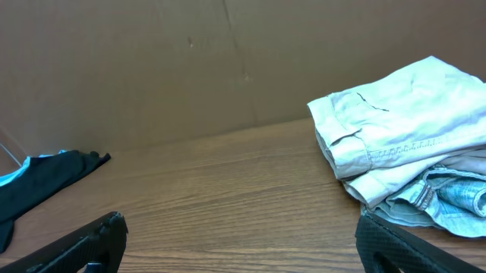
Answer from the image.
Counting only the direction the gripper points, the cloth at 387,127 is ahead of the jaw tips by 9 inches.
The left-right offset of the cloth at 387,127 with respect to the end effector is 7 inches to the right.
